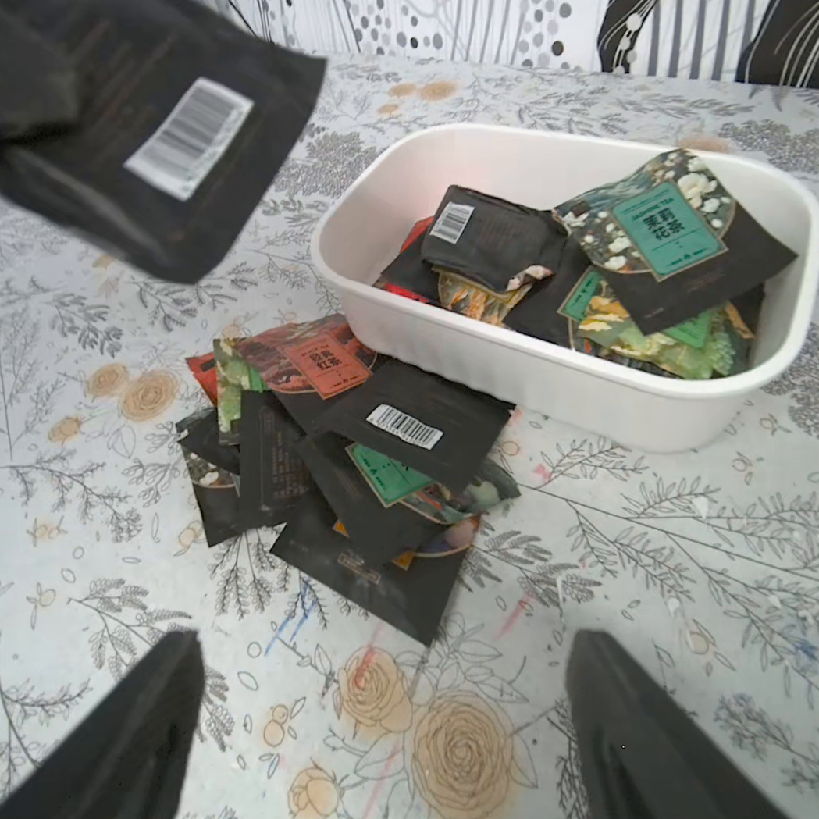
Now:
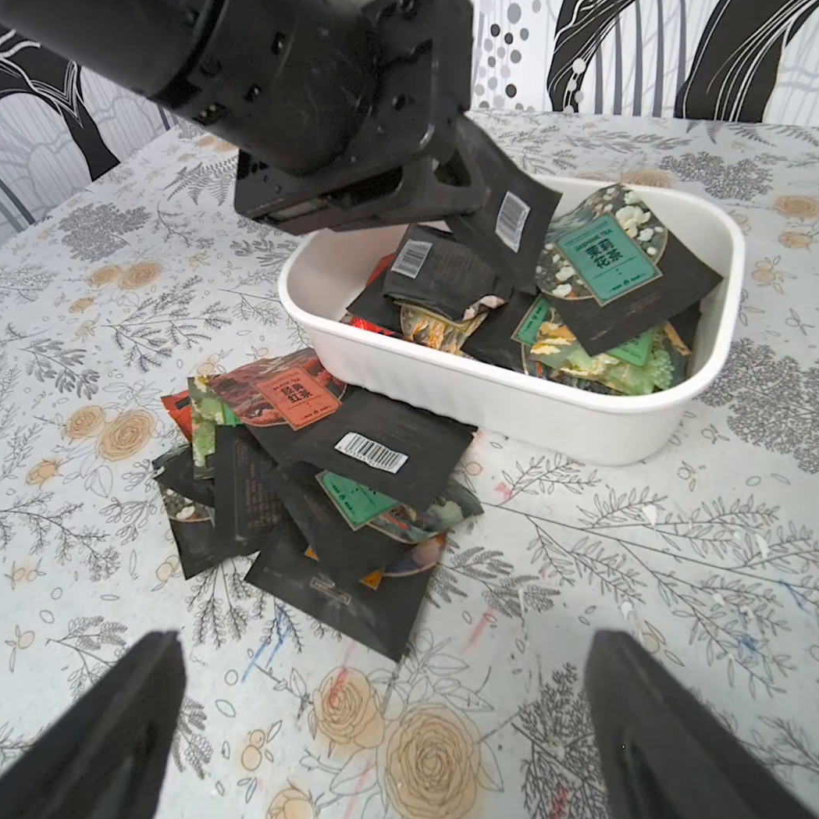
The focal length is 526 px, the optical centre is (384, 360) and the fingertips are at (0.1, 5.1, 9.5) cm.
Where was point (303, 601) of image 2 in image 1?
[330, 577]
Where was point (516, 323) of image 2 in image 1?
[563, 296]
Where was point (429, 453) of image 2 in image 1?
[465, 430]
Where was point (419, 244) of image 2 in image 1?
[460, 208]
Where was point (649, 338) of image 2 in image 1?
[708, 318]
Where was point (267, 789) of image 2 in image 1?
[289, 767]
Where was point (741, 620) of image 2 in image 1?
[799, 625]
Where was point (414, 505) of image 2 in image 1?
[449, 484]
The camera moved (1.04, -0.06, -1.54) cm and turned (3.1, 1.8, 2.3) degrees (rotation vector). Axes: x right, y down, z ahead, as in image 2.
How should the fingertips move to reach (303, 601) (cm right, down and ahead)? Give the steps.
Match in image 1: (330, 577)
Lens distortion: small
Without the rotation = (330, 577) rotated by (-3.1, -1.8, -2.3) degrees = (321, 614)
Parallax in x = 321 − 303 = 18 px
Pixels from centre = 321 − 384 = -63 px
Depth = (focal length × move right − pixels from centre × move ahead) / parallax = (526 × 1.04 − (-63) × (-1.54)) / 18 = (547.04 − 97.02) / 18 = 450.02 / 18 = 25.0 cm
Right of the camera ≈ -3.9 cm
Down from the camera ≈ 10.7 cm
Offset = (right, down, depth) − fingertips = (-3.9, 10.7, 25.0) − (0.1, 5.1, 9.5) = (-4.0, 5.6, 15.5) cm
If I closed now, would that point be between the fingertips? no
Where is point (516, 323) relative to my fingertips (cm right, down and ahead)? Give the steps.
Match in image 1: (563, 296)
Lens distortion: small
Without the rotation = (563, 296) rotated by (-3.1, -1.8, -2.3) degrees = (542, 319)
Parallax in x = 542 − 516 = 26 px
Pixels from centre = 542 − 384 = 158 px
Depth = (focal length × move right − pixels from centre × move ahead) / parallax = (526 × 1.04 − 158 × (-1.54)) / 26 = (547.04 − (-243.32)) / 26 = 790.36 / 26 = 30.4 cm
Right of the camera = (x − centre x) × depth / focal length = (516 − 384) × 30.4 / 526 = 7.6 cm
Down from the camera = (y − centre y) × depth / focal length = (323 − 360) × 30.4 / 526 = -2.1 cm
Offset = (right, down, depth) − fingertips = (7.6, -2.1, 30.4) − (0.1, 5.1, 9.5) = (7.5, -7.2, 20.9) cm
If I closed now, would that point be between the fingertips? no
